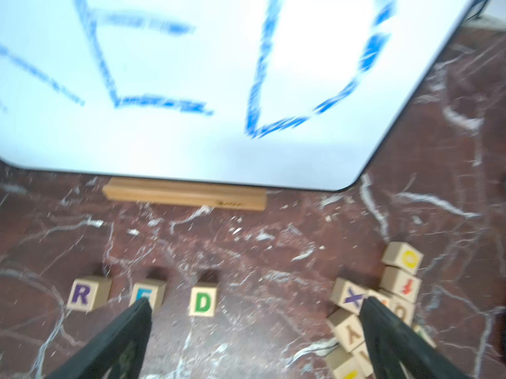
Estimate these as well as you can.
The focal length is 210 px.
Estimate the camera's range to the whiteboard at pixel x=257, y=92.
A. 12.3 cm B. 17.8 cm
B. 17.8 cm
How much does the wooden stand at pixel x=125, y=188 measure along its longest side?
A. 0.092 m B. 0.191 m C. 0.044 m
B. 0.191 m
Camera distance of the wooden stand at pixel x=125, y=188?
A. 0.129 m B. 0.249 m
B. 0.249 m
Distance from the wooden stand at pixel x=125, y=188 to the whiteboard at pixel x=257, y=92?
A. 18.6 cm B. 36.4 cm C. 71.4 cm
A. 18.6 cm
